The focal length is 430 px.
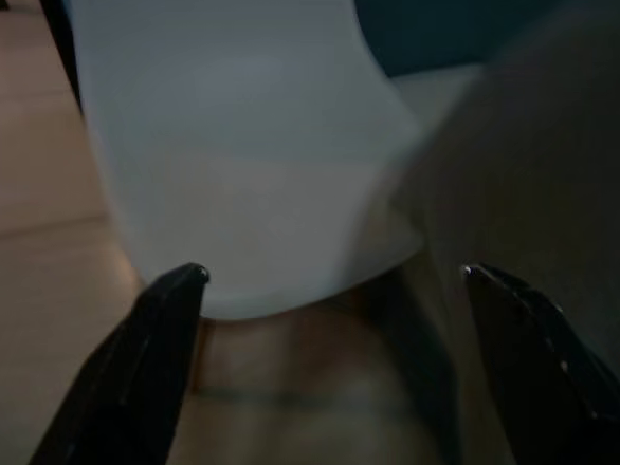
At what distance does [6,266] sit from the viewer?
882mm

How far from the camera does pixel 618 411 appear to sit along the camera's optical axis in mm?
66

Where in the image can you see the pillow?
(533, 170)

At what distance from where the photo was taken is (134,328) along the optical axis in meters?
0.079

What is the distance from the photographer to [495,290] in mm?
98

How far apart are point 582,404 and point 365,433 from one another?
2.602 ft

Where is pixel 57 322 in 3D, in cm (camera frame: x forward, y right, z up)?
(81.8, -48.5, -17.4)

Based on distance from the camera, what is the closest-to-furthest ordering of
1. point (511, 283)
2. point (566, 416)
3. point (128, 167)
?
point (566, 416) < point (511, 283) < point (128, 167)

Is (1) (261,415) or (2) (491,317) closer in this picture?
(2) (491,317)

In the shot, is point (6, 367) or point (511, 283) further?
point (6, 367)

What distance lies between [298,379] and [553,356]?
78.6cm

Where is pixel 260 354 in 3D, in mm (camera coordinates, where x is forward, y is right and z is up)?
(835, -96, -236)

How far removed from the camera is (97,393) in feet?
0.222

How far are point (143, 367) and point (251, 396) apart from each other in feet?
2.560

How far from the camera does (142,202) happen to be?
453 mm

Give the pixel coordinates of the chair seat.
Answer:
(248, 170)

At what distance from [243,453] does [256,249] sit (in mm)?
487

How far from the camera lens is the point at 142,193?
18.11 inches

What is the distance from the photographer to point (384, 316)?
807mm
